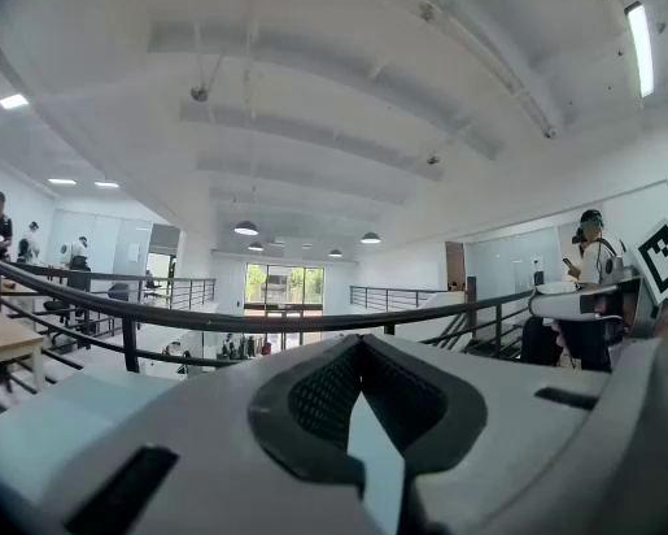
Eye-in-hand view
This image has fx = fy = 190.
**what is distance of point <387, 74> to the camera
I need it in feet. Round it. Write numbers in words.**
Six feet.

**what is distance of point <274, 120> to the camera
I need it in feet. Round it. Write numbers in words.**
Ten feet.

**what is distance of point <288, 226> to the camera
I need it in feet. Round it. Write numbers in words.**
Twenty-three feet.

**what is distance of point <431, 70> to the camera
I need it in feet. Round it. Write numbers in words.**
Five feet.

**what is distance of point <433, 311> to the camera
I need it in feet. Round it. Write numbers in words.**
Four feet.

